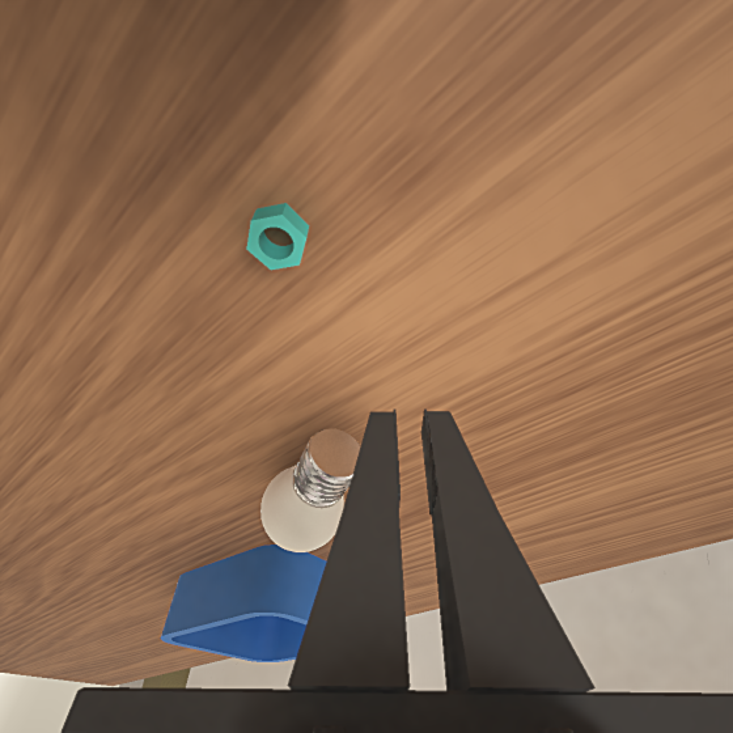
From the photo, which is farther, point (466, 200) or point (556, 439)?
point (556, 439)

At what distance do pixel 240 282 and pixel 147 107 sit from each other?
0.05 metres

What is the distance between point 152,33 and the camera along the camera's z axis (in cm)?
9.1

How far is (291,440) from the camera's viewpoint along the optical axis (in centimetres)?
20.1

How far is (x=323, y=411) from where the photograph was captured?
185 mm

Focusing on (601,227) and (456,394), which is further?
(456,394)

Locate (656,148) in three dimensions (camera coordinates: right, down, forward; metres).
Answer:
(0.078, -0.059, 0.108)

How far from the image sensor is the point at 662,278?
136mm

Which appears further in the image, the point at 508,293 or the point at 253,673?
the point at 253,673

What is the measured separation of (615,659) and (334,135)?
0.53 m

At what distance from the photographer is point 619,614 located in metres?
0.42

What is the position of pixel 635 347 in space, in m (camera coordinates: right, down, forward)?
(0.106, -0.007, 0.158)

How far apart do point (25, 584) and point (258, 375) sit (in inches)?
14.09

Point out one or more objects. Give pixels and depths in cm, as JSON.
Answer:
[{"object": "bulb", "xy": [310, 492], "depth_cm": 17.3}, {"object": "tray", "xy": [245, 596], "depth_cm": 27.1}, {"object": "nut", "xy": [270, 249], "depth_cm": 12.4}]

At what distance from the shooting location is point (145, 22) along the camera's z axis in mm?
90

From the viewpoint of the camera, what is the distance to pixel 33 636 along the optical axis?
1.551 feet

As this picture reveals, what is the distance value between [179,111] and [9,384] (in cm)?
14.6

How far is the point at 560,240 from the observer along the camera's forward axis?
0.13 meters
